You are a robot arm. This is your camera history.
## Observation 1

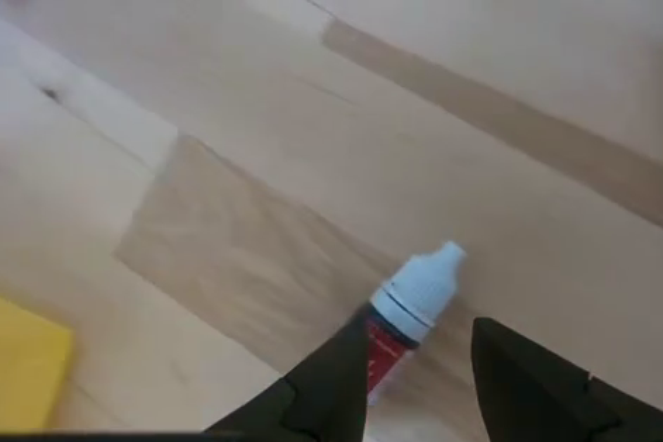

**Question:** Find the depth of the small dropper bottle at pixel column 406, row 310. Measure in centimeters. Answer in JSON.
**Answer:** {"estimate_cm": 11.8}

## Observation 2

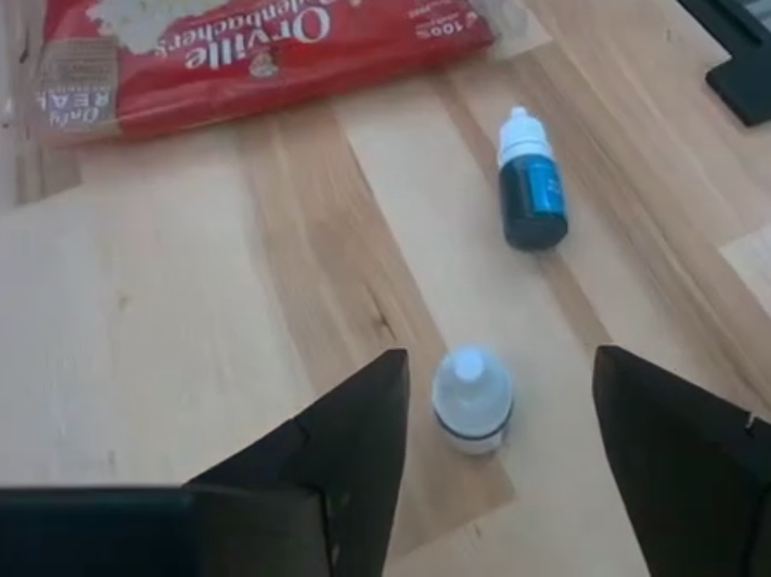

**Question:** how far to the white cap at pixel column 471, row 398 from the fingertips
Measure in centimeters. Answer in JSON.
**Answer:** {"estimate_cm": 2.2}

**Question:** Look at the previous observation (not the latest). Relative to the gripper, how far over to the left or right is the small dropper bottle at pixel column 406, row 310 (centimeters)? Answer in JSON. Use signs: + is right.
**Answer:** {"right_cm": -0.4}

